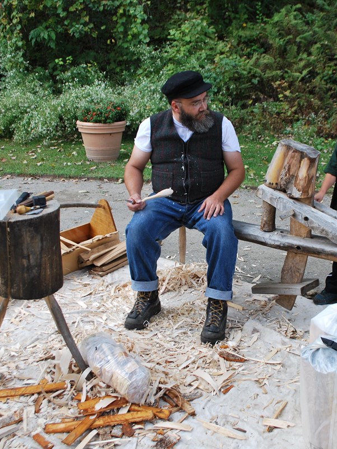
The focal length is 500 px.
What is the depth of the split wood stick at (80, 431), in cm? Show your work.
Edges: (65, 444), (95, 414)
Actual size ≈ 21.1 cm
Size in pixels = √((95 − 65)² + (444 − 414)²) = 42 px
Distance = focal length × actual size ÷ size in pixels = 500 × 21.1 ÷ 42 = 251.2 cm
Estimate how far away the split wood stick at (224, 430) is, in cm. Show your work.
Edges: (200, 423), (246, 438)
Actual size ≈ 24.4 cm
Size in pixels = √((246 − 200)² + (438 − 423)²) = 48 px
Distance = focal length × actual size ÷ size in pixels = 500 × 24.4 ÷ 48 = 254.2 cm
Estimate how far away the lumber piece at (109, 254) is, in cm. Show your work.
Edges: (93, 264), (125, 245)
Actual size ≈ 32.2 cm
Size in pixels = √((125 − 93)² + (264 − 245)²) = 37 px
Distance = focal length × actual size ÷ size in pixels = 500 × 32.2 ÷ 37 = 435.1 cm
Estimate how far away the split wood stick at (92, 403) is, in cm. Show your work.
Edges: (78, 409), (125, 399)
Actual size ≈ 25.1 cm
Size in pixels = √((125 − 78)² + (409 − 399)²) = 48 px
Distance = focal length × actual size ÷ size in pixels = 500 × 25.1 ÷ 48 = 261.5 cm
